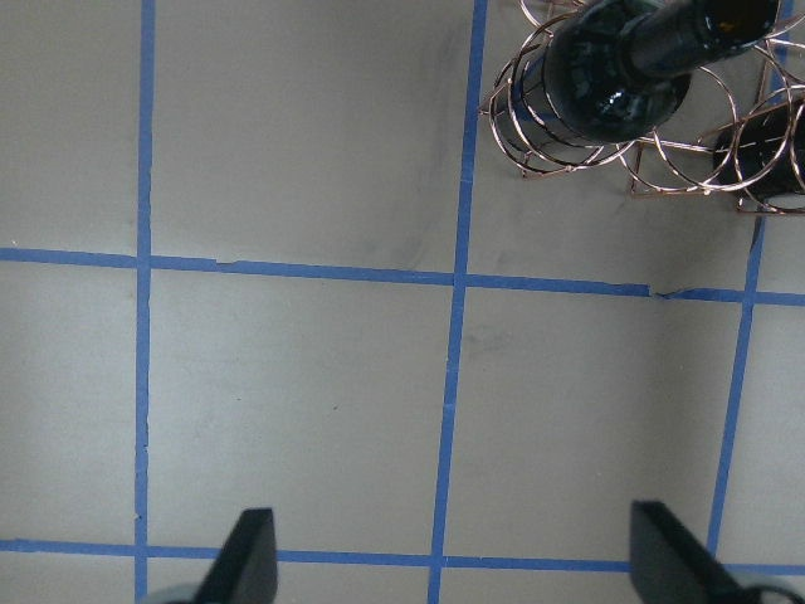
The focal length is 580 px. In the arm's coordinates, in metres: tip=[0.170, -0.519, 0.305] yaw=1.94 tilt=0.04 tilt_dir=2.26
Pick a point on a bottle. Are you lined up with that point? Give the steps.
Bottle: at (608, 78)
Going straight down, the gripper lands at: (407, 344)
Offset right in the picture: about 0.086 m
Offset up in the picture: about 0.149 m
Picture right, in the arm's axes = (cos(yaw), sin(yaw)) = (cos(1.94), sin(1.94)) = (-0.361, 0.933)
Picture up, in the arm's axes = (-sin(yaw), cos(yaw)) = (-0.933, -0.361)
Move = offset right * picture right + offset up * picture up = 0.086 * (-0.361, 0.933) + 0.149 * (-0.933, -0.361) = (-0.170, 0.026) m
New position = tip + move = (0.170, -0.519) + (-0.170, 0.026) = (0.000, -0.493) m
Distance to move = sqrt((-0.170)^2 + 0.026^2) = 0.172 m
Lined up (within 0.02 m)? 0.172 >= 0.02, so no
